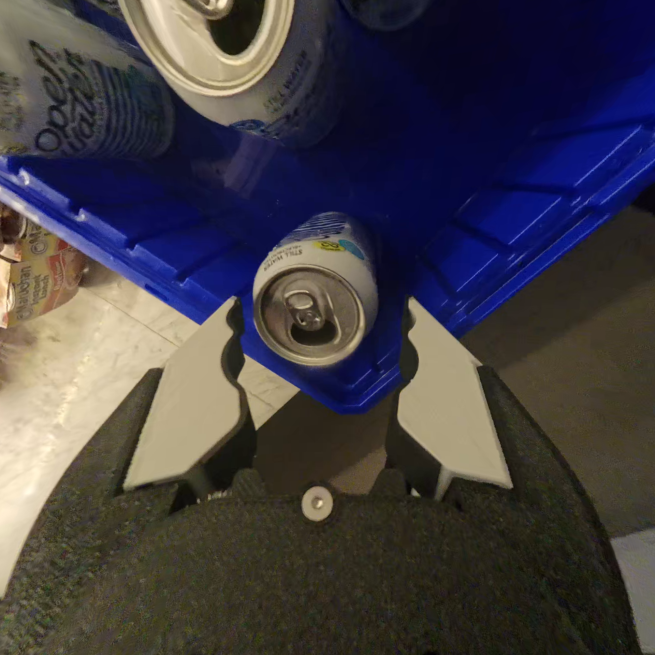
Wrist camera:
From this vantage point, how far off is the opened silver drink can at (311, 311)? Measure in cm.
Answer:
12.9 centimetres
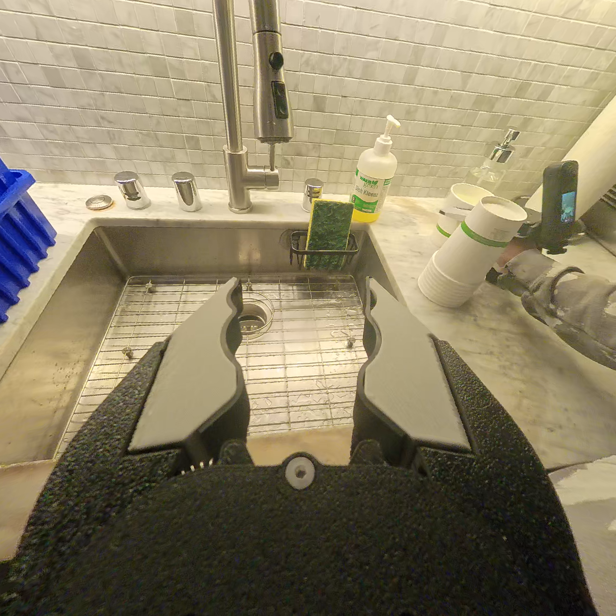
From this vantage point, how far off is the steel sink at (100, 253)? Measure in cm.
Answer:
52.6 centimetres
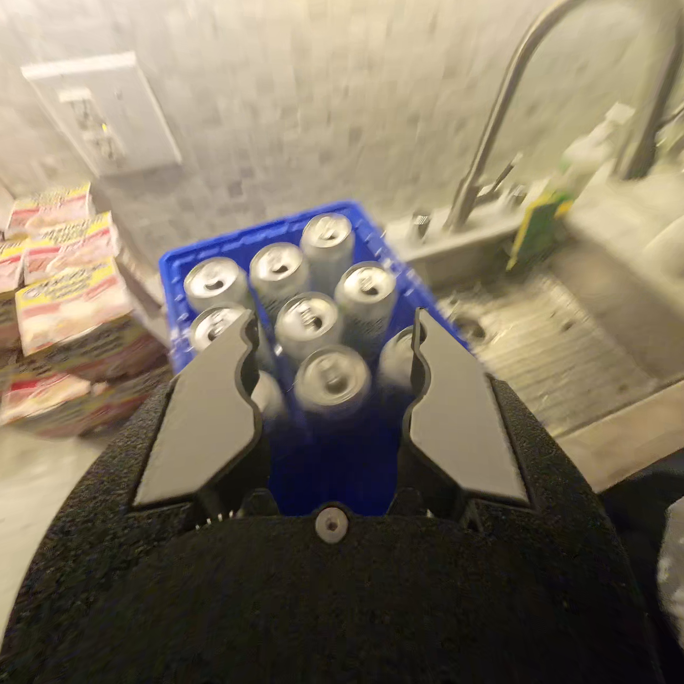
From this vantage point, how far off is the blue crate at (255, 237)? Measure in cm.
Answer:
39.1 centimetres
